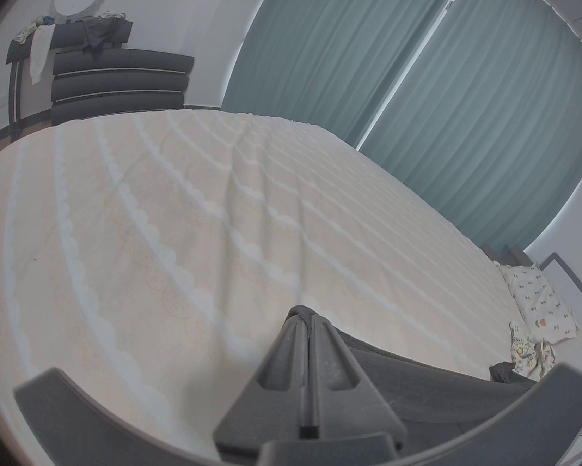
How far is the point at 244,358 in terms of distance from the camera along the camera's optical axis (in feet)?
0.403

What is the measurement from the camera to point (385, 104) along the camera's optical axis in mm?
1064

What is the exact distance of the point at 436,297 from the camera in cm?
28.0

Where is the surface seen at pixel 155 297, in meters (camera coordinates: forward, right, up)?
(0.125, -0.108, -0.052)

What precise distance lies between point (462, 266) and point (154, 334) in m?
0.787

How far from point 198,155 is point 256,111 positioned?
169.4 cm

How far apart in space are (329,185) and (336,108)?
1242 millimetres

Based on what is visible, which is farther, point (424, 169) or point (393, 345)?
point (424, 169)

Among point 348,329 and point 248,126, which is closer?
point 348,329

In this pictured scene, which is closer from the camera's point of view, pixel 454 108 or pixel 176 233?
pixel 176 233

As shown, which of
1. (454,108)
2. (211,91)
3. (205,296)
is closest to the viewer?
(205,296)

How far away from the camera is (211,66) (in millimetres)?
1302

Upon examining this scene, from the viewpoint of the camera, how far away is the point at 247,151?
0.362m

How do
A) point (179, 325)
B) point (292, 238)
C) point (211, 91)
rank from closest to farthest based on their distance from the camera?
1. point (179, 325)
2. point (292, 238)
3. point (211, 91)

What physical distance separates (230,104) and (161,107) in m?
0.731

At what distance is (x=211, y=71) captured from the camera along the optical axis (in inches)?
52.77

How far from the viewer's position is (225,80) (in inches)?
59.76

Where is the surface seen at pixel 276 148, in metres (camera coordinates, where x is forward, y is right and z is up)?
(0.450, -0.041, 0.219)

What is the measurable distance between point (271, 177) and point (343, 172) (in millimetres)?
319

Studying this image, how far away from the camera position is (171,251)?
0.157 meters

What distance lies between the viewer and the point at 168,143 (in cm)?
27.6

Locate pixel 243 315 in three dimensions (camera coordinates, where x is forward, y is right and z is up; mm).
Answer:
(147, -41, -70)

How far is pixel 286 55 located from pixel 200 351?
1957 millimetres
